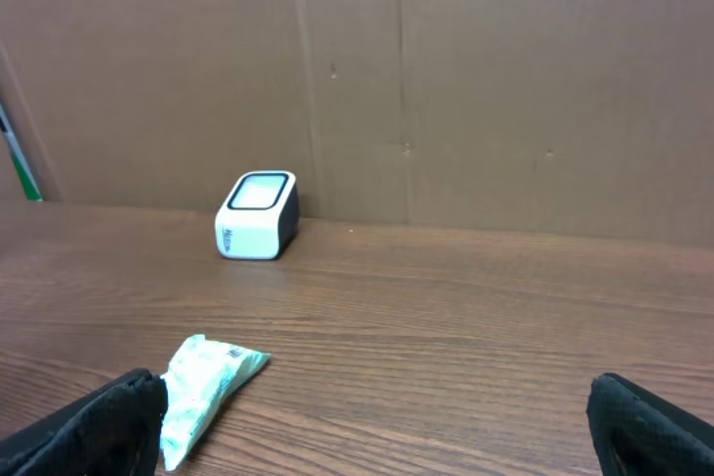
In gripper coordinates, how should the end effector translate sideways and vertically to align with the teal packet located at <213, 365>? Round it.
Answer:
Left: 14cm, down: 17cm.
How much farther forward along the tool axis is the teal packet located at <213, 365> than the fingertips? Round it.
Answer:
20cm.
